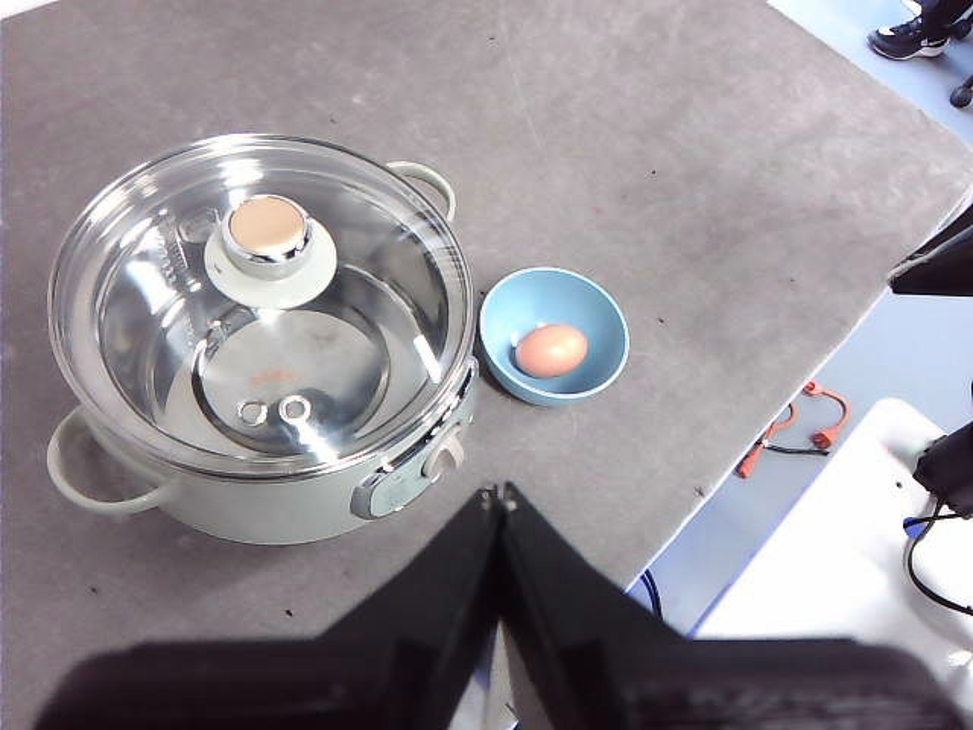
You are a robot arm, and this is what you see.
Q: gripper aperture needed for the egg?
A: 5.7 centimetres
Q: Of the two, the egg and the lid, which is closest to the camera?
A: the lid
Q: Depth of the blue bowl from the viewer?
A: 57.5 centimetres
